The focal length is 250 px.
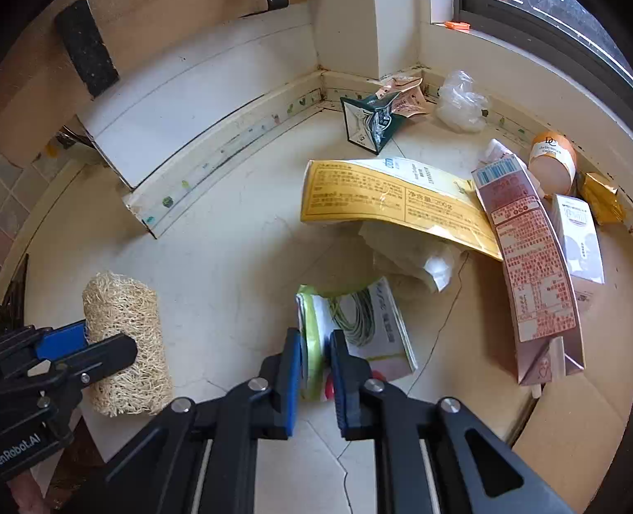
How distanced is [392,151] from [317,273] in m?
0.140

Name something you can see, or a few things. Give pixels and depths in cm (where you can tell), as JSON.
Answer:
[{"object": "cardboard sheet", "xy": [568, 423]}, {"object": "pale cracked countertop", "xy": [240, 275], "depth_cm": 16.9}]

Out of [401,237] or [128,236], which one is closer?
[401,237]

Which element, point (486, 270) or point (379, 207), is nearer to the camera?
point (379, 207)

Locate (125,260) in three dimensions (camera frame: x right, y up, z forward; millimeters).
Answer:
(-188, -1, 196)

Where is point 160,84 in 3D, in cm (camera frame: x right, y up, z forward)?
(-13.0, 14.9, 14.5)

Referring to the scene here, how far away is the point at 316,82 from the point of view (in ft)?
0.847

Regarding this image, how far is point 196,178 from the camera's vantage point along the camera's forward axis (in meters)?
0.220

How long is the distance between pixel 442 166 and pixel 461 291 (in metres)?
0.121

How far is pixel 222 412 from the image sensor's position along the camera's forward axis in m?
0.061

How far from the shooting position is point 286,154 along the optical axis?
229mm

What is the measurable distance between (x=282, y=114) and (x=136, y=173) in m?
0.170

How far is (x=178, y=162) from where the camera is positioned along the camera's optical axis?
19.7 cm

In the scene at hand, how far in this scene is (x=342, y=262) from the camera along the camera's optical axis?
0.163m

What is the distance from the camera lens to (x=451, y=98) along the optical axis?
0.189 meters

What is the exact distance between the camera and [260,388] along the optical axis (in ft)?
0.240

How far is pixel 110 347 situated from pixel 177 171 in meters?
0.170

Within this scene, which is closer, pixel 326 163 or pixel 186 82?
pixel 326 163
